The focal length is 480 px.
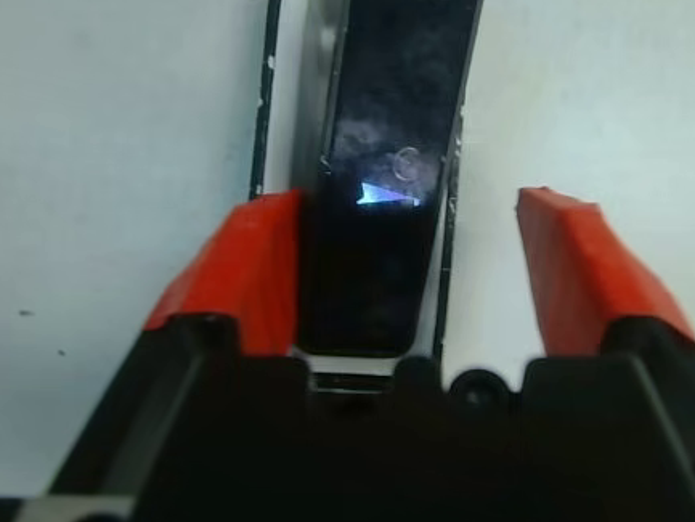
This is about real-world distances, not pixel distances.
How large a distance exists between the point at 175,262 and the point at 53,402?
0.159 feet

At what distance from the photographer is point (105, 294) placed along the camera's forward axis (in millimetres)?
139

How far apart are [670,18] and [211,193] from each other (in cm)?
14.7

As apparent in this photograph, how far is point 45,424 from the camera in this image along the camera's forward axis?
0.139m

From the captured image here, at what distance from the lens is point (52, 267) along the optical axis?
14.0 cm

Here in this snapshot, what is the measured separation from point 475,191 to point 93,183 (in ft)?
0.346

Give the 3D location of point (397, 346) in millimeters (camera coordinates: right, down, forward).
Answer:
(12, 20, 116)

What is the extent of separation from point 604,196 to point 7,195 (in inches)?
6.58

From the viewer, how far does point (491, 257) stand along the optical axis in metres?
0.135

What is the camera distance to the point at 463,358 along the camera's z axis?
0.443ft

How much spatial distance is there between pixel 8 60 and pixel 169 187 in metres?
0.056

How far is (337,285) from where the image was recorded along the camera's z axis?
4.42 inches

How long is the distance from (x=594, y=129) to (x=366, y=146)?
0.076 metres

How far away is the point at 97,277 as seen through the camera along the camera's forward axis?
0.456ft

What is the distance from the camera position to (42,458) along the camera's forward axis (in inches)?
5.48

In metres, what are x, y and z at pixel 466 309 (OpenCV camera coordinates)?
(0.034, 0.014, 0.135)

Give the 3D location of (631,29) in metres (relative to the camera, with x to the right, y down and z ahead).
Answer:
(0.086, -0.070, 0.134)

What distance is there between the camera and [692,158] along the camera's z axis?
0.133 meters
